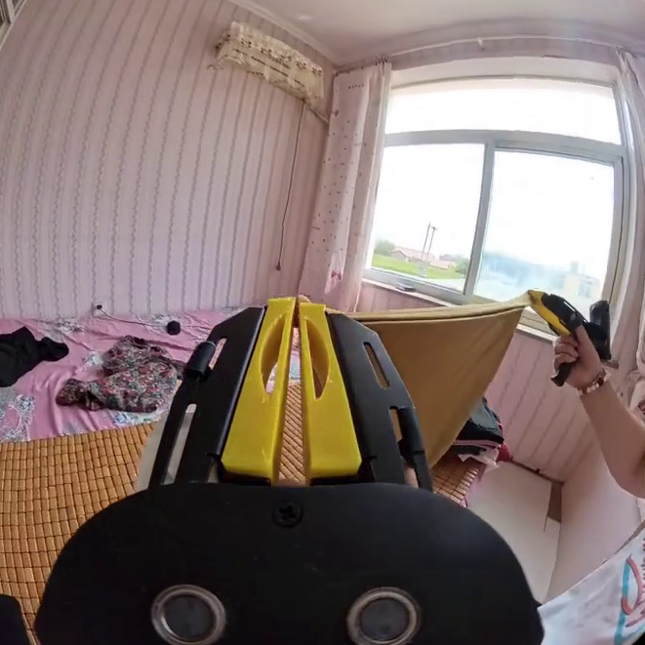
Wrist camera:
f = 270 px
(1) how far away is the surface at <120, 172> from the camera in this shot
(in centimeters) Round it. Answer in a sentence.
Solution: That's 130 cm.
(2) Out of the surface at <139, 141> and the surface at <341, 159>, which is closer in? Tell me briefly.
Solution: The surface at <139, 141>, by the look of it.
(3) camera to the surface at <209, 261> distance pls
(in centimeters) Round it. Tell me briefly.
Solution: Roughly 199 cm.
